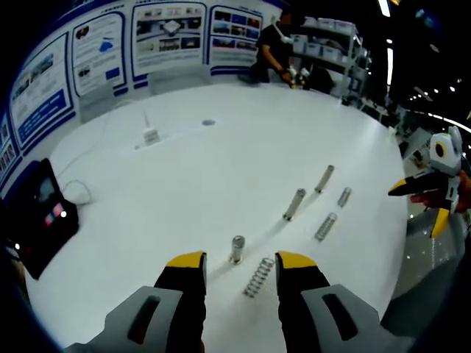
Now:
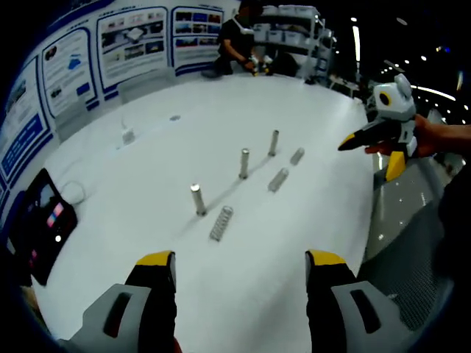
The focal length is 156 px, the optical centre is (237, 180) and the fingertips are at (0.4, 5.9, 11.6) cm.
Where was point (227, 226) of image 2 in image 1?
[266, 280]
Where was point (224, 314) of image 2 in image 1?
out of view
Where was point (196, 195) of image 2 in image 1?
[236, 243]
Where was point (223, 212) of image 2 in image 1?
[262, 264]
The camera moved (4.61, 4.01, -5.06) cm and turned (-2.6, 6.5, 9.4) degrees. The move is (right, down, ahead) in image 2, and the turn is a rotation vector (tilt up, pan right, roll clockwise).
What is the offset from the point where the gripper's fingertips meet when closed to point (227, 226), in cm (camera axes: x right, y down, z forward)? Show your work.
Match in image 1: (266, 280)
Lens distortion: too large to triangulate
Estimated depth ~ 21.0 cm
Right of the camera ~ -1.4 cm
Down from the camera ~ 6.5 cm
From the fingertips = (right, down, depth) - fingertips = (-1.4, 6.5, 21.0) - (0.4, 5.9, 11.6) = (-1.8, 0.6, 9.4) cm
If I closed now, would that point be between the fingertips? no
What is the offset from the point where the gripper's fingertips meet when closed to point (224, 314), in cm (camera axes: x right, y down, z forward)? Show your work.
Match in image 1: out of view, so can't triangulate
Estimated depth ~ 12.7 cm
Right of the camera ~ -1.5 cm
Down from the camera ~ 15.1 cm
From the fingertips = (right, down, depth) - fingertips = (-1.5, 15.1, 12.7) - (0.4, 5.9, 11.6) = (-1.9, 9.2, 1.1) cm
If I closed now, would that point be between the fingertips? no
